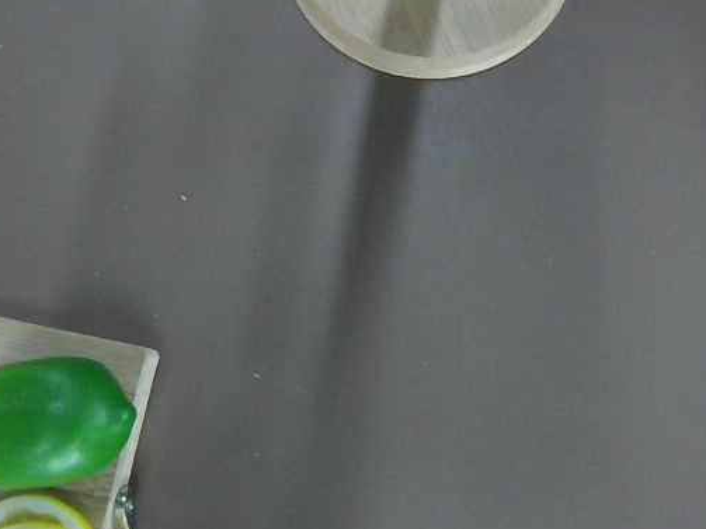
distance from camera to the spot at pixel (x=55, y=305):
12 in.
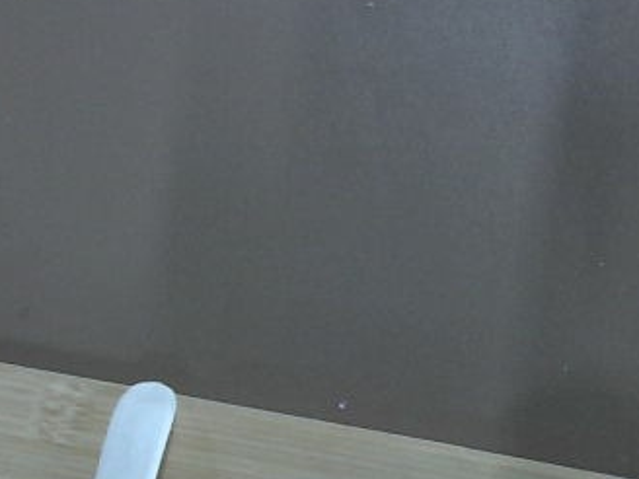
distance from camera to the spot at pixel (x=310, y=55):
11 in.
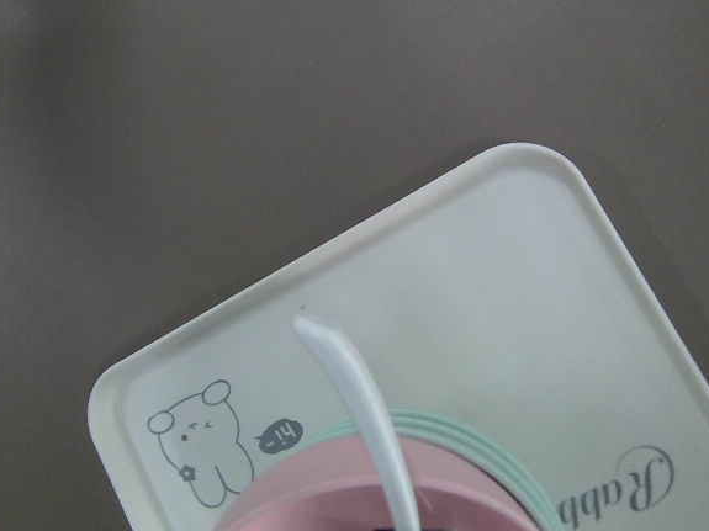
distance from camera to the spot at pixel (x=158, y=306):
13 in.
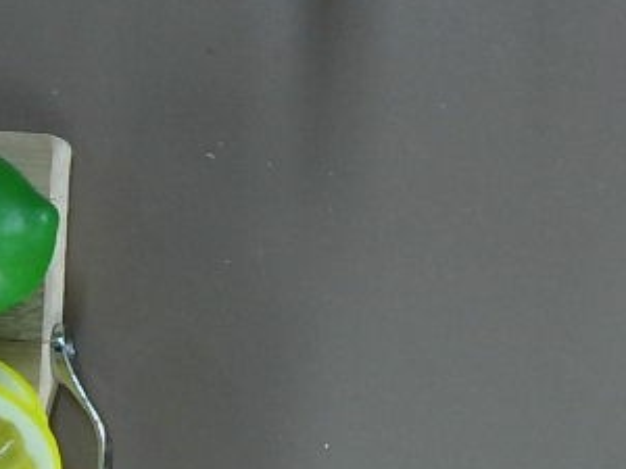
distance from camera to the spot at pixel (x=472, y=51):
12 in.
